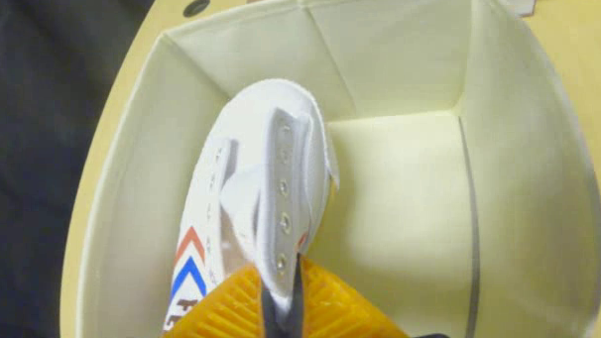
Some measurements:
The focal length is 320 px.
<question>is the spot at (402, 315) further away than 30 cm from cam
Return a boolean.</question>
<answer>False</answer>
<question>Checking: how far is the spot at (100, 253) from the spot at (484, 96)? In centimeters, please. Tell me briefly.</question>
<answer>Approximately 23.9 cm.</answer>
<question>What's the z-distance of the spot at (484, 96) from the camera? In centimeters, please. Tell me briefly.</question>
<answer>17.4 cm or so.</answer>
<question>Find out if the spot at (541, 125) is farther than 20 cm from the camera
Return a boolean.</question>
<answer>False</answer>
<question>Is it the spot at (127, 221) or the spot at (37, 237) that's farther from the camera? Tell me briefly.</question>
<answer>The spot at (37, 237) is more distant.</answer>
